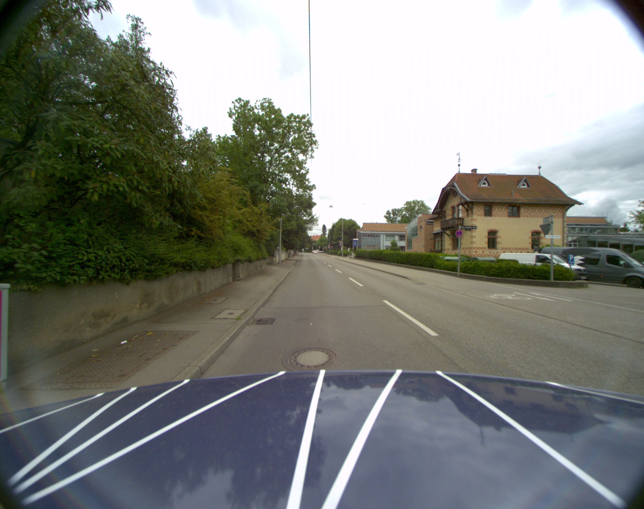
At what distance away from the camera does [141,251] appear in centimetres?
427

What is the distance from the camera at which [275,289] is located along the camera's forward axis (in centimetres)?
948

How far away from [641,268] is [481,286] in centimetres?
1361

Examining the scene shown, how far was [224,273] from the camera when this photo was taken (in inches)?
355

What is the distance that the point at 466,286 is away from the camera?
31.4 ft

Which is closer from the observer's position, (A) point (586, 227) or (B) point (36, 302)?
(B) point (36, 302)

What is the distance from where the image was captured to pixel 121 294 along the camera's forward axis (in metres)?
4.14

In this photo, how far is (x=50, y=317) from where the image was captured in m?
3.02

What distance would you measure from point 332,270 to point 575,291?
1092 centimetres

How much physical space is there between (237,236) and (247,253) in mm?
1402

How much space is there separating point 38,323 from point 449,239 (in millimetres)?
32650

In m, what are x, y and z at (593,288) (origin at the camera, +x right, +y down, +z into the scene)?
(11.54, 1.35, 9.67)

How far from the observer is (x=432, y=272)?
13.5 metres

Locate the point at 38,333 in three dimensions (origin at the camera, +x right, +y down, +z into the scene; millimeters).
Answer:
(-3612, 969, 2867)

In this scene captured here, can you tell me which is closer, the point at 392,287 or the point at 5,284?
the point at 5,284

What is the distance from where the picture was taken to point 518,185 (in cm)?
2623

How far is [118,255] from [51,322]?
125 cm

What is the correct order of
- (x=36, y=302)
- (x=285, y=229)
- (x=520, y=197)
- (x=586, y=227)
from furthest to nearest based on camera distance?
1. (x=586, y=227)
2. (x=285, y=229)
3. (x=520, y=197)
4. (x=36, y=302)

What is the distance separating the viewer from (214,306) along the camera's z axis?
6.43 metres

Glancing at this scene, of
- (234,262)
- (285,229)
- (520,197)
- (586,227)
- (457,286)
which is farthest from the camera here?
(586,227)

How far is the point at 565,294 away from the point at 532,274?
3.80 m

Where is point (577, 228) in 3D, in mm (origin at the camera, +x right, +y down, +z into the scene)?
(44151, -4941, 39285)

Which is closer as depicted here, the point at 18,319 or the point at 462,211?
the point at 18,319
